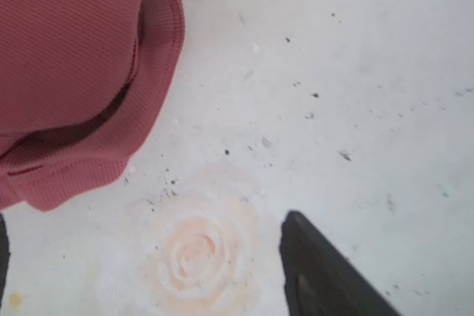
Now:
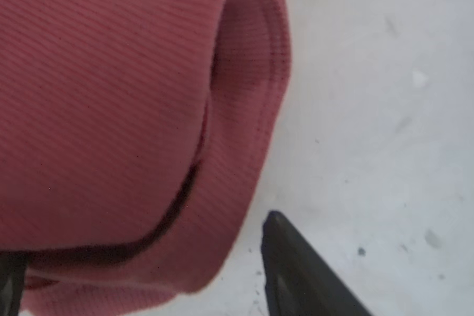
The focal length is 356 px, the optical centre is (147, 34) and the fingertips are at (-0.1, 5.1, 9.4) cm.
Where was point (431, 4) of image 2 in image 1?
[262, 6]
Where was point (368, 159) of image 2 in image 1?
[230, 95]
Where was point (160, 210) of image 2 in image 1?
[109, 98]
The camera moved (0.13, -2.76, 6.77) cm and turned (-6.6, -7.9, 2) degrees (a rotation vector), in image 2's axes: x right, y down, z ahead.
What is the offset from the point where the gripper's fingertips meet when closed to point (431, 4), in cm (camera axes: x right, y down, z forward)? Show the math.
Match in image 1: (262, 6)
Lens distortion: small
Without the rotation = (262, 6) rotated by (6.6, 7.9, -2) degrees = (320, -44)
Shift in x = 320 − 431 = -111 px
Pixels from centre = 320 − 147 = 173 px
Depth = (focal length × move right − pixels from centre × move ahead) / shift = (356 × 0.13 − 173 × 6.77) / (-111) = (46.28 − 1171.21) / (-111) = -1124.93 / (-111) = 10.1 cm
Right of the camera = (x − centre x) × depth / focal length = (431 − 147) × 10.1 / 356 = 8.1 cm
Down from the camera = (y − centre y) × depth / focal length = (4 − 34) × 10.1 / 356 = -0.9 cm
Offset = (right, down, depth) − fingertips = (8.1, -0.9, 10.1) − (-0.1, 5.1, 9.4) = (8.2, -6.0, 0.7) cm
Between the fingers? no
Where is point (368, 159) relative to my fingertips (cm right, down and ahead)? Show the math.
Match in image 1: (230, 95)
Lens distortion: small
Without the rotation = (230, 95) rotated by (6.6, 7.9, -2) degrees = (284, 51)
Shift in y = 51 − 159 = -108 px
Pixels from centre = 51 − 34 = 17 px
Depth = (focal length × move down − pixels from centre × move ahead) / shift = (356 × (-2.76) − 17 × 6.77) / (-108) = (-982.56 − 115.09) / (-108) = -1097.65 / (-108) = 10.2 cm
Right of the camera ≈ 6.4 cm
Down from the camera ≈ 3.4 cm
Offset = (right, down, depth) − fingertips = (6.4, 3.4, 10.2) − (-0.1, 5.1, 9.4) = (6.5, -1.7, 0.8) cm
Between the fingers? no
